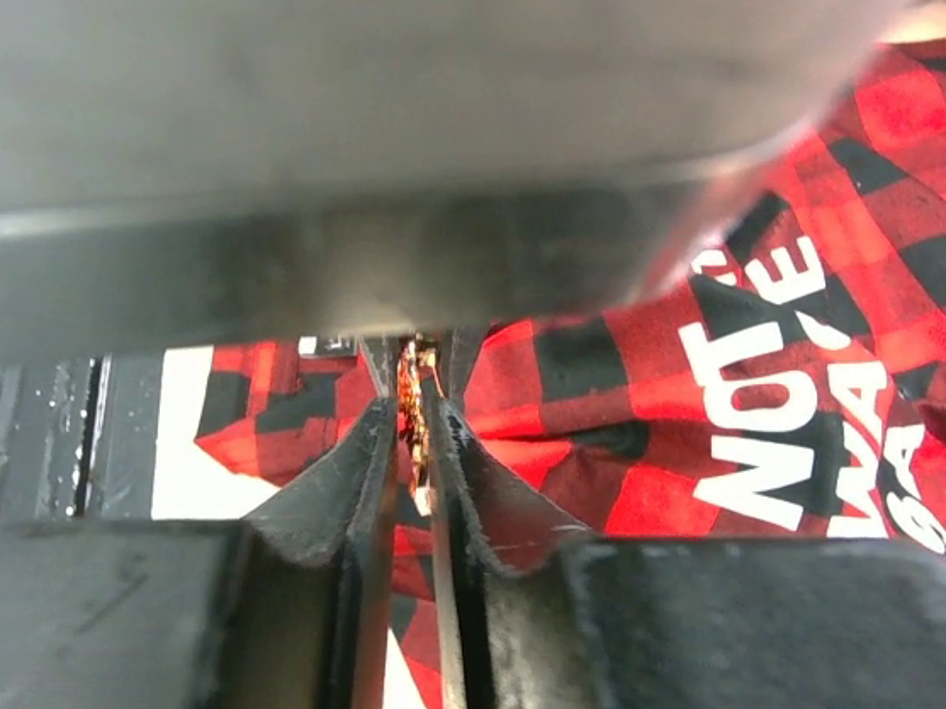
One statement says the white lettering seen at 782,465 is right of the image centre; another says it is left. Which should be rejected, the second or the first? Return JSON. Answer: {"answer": "the second"}
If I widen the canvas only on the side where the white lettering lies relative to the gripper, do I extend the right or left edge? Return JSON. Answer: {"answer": "right"}
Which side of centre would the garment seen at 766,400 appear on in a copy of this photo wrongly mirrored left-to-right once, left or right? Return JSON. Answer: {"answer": "left"}
